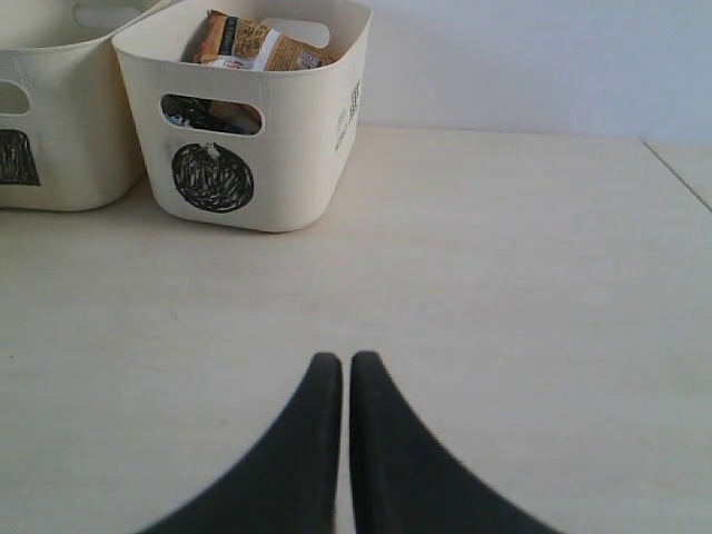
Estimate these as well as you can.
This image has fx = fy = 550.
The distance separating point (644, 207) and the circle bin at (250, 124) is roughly 378 mm.
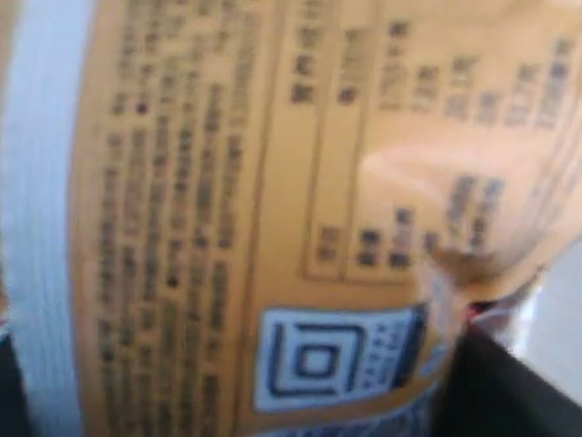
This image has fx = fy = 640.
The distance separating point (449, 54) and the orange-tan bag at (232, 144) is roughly 25 mm.
